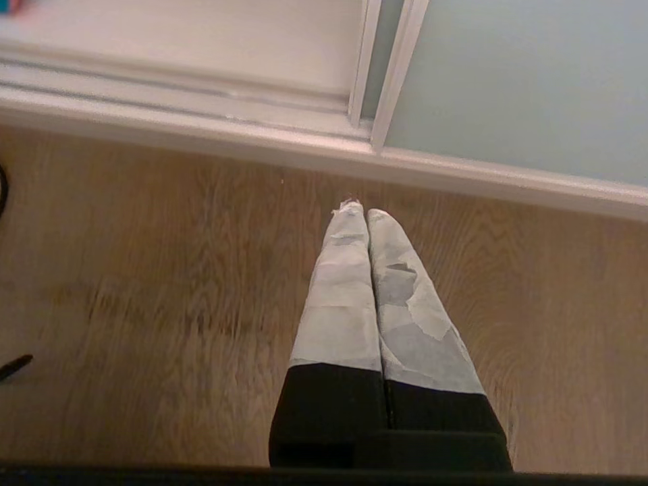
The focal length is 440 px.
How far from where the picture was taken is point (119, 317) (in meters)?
0.669

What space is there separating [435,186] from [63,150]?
0.642m

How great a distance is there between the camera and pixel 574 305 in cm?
70.7

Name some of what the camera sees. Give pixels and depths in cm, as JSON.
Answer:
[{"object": "pale panel", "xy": [565, 88], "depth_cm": 49.0}]

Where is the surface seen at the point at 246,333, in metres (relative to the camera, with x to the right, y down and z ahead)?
(-0.120, 0.140, 0.671)

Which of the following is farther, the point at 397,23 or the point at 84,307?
the point at 84,307

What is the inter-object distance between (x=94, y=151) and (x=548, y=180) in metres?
0.750

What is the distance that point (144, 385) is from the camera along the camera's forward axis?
2.112 ft

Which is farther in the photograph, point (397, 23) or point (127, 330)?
point (127, 330)

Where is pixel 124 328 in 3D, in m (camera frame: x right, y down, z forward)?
(-0.306, 0.131, 0.665)

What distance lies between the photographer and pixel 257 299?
2.253 feet

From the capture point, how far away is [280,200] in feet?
2.404

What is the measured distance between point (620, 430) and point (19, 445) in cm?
89.0

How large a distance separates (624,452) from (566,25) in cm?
61.7

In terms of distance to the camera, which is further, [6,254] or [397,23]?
[6,254]

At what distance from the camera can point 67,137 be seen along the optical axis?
2.448 ft

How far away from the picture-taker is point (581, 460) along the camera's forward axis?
641mm

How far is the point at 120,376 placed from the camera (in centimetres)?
64.6
